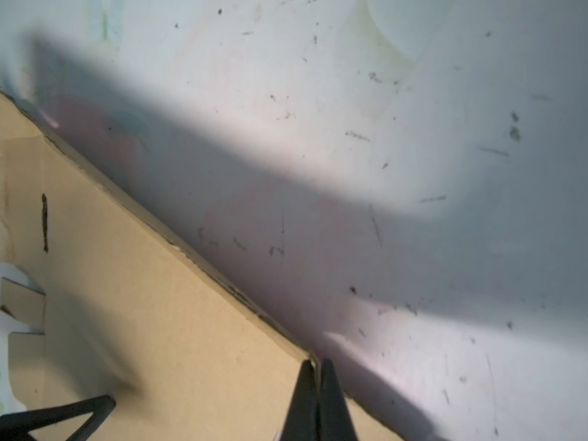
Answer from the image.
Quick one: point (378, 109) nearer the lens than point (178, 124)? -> yes
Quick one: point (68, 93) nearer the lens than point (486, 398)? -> no
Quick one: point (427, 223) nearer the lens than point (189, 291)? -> yes
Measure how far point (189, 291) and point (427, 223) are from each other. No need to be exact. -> 0.15 m
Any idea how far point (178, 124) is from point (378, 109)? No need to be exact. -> 0.12 m
